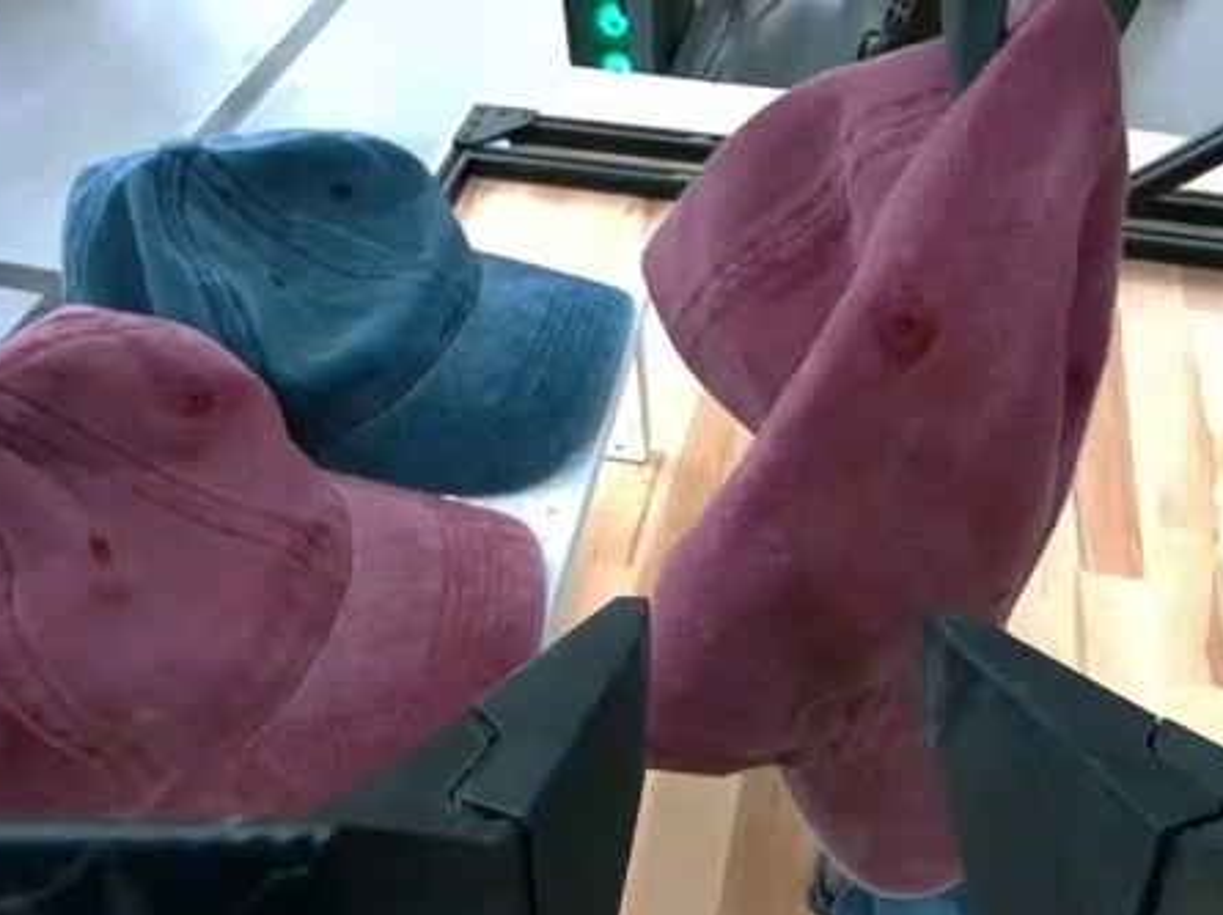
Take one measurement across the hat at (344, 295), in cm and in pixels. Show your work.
Real size ≈ 22.1 cm
Opposite edges: (131, 156), (582, 450)
Size in the image = √((582 − 131)² + (450 − 156)²) = 538 px
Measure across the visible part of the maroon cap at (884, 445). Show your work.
Real size ≈ 16.6 cm
Opposite edges: (884, 59), (884, 891)
Size in the image = 891 − 59 = 832 px
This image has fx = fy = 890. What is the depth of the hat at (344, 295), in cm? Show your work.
Distance = focal length × real size ÷ size in the image = 890 × 22.1 ÷ 538 = 36.6 cm
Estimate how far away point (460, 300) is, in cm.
41.7
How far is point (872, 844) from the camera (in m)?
0.165
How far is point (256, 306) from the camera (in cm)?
37.1
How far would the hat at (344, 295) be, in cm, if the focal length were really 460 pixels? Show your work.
Distance = focal length × real size ÷ size in the image = 460 × 22.1 ÷ 538 = 18.9 cm
